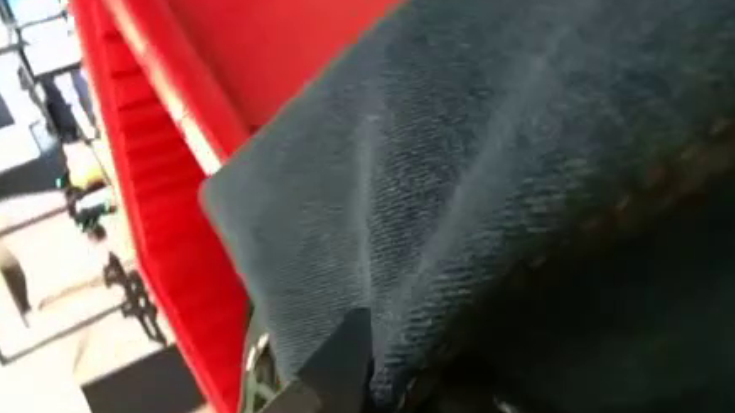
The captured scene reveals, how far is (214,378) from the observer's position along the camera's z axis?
0.492 meters

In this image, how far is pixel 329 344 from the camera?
8.7cm

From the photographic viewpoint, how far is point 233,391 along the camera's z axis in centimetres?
48.9

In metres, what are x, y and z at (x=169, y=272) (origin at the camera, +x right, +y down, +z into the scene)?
(-0.191, 0.063, 0.512)

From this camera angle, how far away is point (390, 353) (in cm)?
8.6

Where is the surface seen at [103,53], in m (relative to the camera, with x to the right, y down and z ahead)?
(-0.157, -0.091, 0.321)

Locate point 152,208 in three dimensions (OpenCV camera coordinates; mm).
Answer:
(-180, 1, 447)

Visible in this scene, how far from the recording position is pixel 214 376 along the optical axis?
49.3cm

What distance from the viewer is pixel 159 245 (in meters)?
0.486

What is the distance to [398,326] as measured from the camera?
0.086 meters

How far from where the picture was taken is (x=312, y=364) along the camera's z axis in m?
0.079

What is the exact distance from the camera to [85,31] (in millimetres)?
308
